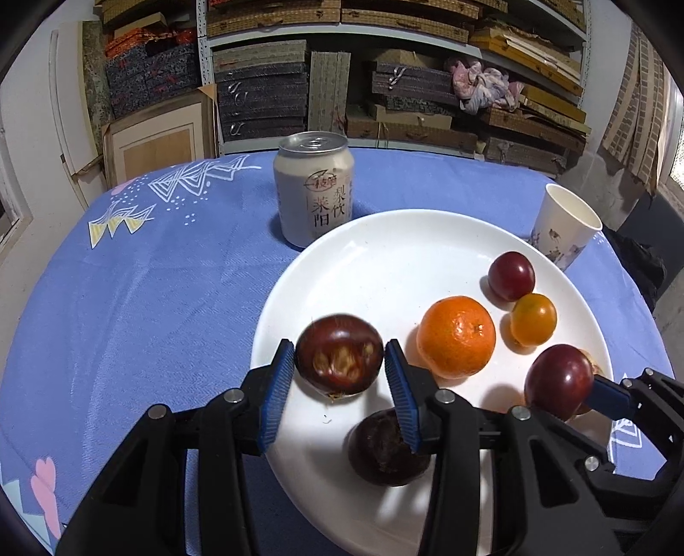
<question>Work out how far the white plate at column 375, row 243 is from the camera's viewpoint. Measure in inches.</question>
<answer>7.8 in</answer>
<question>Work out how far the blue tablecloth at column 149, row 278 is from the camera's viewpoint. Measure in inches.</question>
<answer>7.8 in</answer>
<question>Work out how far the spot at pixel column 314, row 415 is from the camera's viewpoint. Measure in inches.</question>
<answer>4.8 in</answer>
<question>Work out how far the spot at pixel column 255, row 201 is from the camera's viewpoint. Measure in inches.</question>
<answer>10.5 in</answer>
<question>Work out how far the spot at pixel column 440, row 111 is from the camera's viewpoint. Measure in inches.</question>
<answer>35.9 in</answer>
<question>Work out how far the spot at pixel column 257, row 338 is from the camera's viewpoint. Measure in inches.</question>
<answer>5.0 in</answer>
